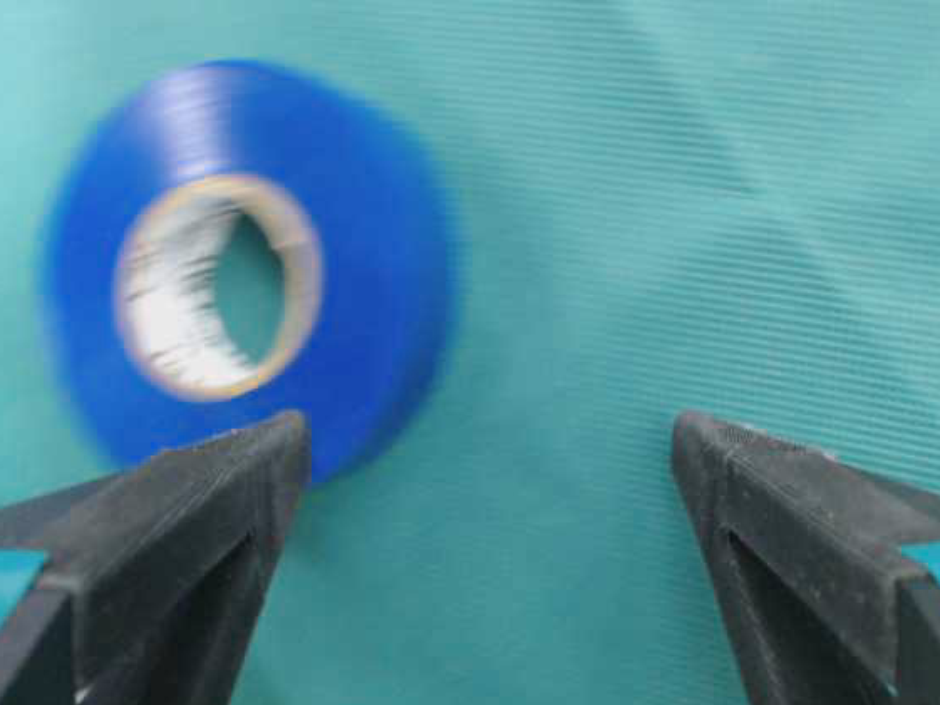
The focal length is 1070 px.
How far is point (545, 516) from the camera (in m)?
0.179
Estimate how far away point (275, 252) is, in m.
0.194
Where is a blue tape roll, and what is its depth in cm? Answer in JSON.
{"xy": [250, 121], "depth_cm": 17.1}
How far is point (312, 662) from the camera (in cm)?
19.7
